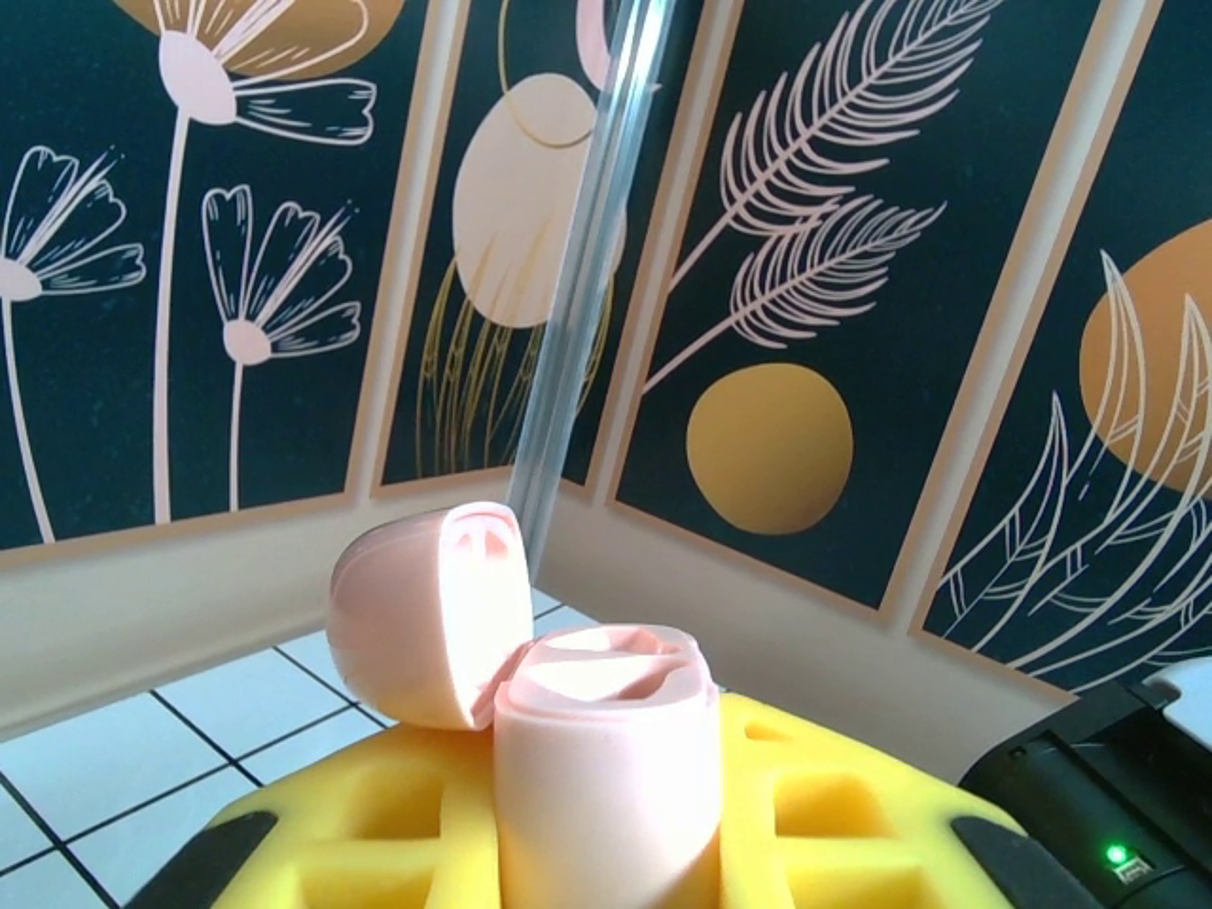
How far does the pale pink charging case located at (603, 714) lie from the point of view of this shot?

~2.3 inches.

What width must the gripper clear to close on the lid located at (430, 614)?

~0.9 inches.

